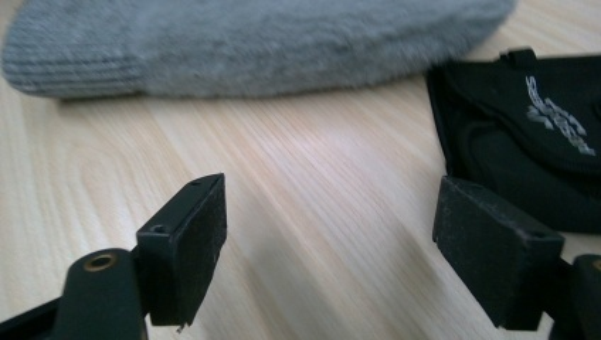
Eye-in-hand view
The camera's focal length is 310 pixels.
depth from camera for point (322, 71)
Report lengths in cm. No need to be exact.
14 cm
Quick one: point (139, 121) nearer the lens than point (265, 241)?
No
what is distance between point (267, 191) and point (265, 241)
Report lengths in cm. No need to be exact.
2 cm
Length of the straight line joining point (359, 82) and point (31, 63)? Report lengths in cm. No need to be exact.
14 cm
